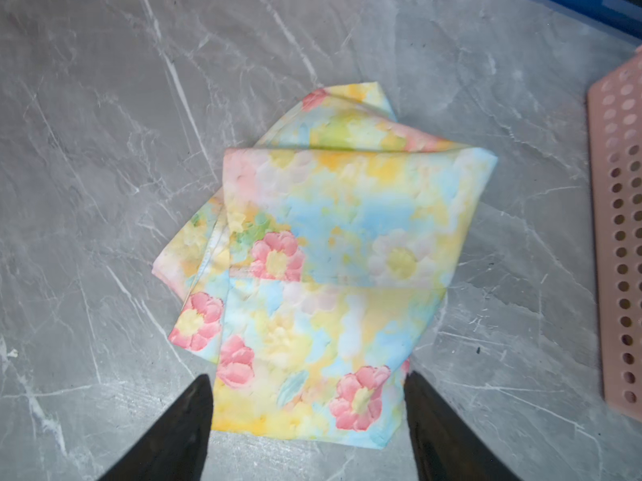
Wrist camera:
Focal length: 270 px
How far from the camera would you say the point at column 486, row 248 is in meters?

0.276 m.

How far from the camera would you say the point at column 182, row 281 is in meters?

0.221 m.

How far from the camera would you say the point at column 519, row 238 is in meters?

0.282 m.

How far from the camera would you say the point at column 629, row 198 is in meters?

0.263 m.

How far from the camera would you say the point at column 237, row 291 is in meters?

0.214 m.

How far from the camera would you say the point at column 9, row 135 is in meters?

0.229 m.

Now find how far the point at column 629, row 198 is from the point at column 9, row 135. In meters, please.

0.571 m.

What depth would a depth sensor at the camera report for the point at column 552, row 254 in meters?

0.284 m.

